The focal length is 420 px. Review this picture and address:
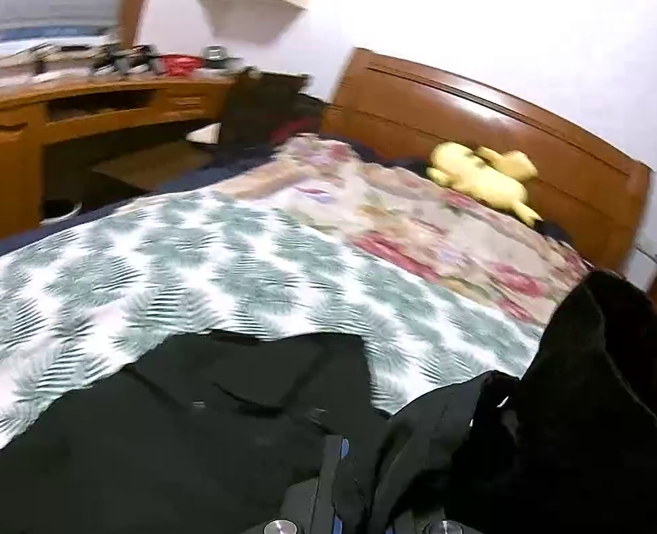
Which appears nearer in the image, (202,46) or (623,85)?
(623,85)

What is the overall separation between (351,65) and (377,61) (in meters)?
0.117

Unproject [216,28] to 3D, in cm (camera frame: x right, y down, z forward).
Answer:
(-58.4, -125.4, 194.3)

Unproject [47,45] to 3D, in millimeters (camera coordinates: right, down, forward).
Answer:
(-1119, -945, 1290)

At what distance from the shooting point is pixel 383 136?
182.9 centimetres

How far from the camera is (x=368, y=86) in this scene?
181.6 centimetres

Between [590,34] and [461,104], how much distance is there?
0.698 m

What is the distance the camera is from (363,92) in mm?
1828

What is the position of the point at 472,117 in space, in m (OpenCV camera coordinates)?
(0.597, -0.662, 1.701)

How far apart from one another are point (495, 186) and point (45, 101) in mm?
1619

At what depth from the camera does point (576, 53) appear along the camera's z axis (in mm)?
1471

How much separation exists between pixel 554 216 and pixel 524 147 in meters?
0.318

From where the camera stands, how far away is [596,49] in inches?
56.31

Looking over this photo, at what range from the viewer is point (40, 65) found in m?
1.302

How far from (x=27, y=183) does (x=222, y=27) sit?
132.2 centimetres

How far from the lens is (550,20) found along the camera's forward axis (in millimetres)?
1463

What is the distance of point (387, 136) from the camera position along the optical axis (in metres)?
1.821

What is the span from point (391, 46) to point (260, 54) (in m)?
0.634

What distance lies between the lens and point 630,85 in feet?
4.661
